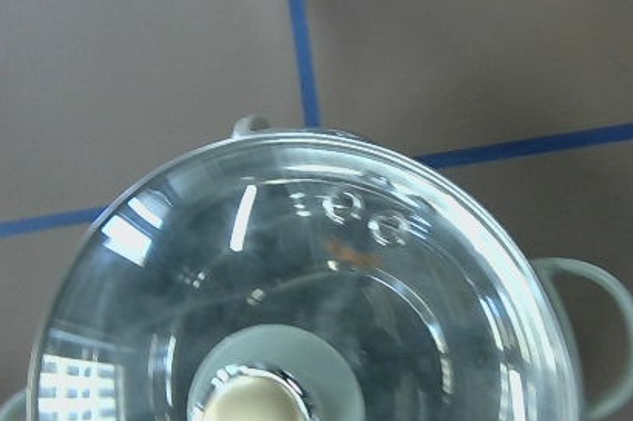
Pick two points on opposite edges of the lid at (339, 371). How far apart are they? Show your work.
Actual span ≈ 22.7 cm
Opposite edges: (31, 369), (573, 374)
Apparent span = √((573 − 31)² + (374 − 369)²) = 542 px
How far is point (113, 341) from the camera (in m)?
0.320
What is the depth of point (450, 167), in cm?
41.7
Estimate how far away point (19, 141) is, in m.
0.458
